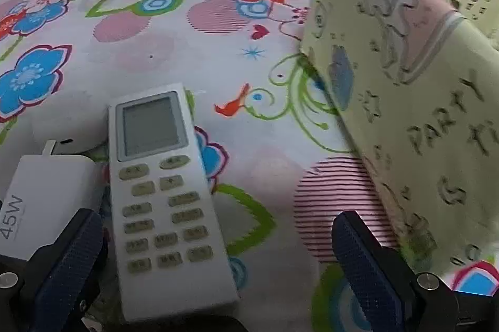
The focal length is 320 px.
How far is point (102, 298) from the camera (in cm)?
12.1
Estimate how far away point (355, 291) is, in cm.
8.6
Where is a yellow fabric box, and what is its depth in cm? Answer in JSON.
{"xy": [454, 81], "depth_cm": 7.2}
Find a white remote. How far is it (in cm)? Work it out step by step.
Pixel: (162, 197)
Edges: (110, 217), (211, 191)
Size in pixels = √((211 − 110)² + (217 − 191)²) = 104 px
Real size ≈ 4.4 cm
Depth = focal length × real size / size in pixels = 320 × 4.4 / 104 = 13.5 cm
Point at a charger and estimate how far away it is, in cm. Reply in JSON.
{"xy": [45, 192], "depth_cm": 13.1}
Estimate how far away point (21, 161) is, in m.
0.144
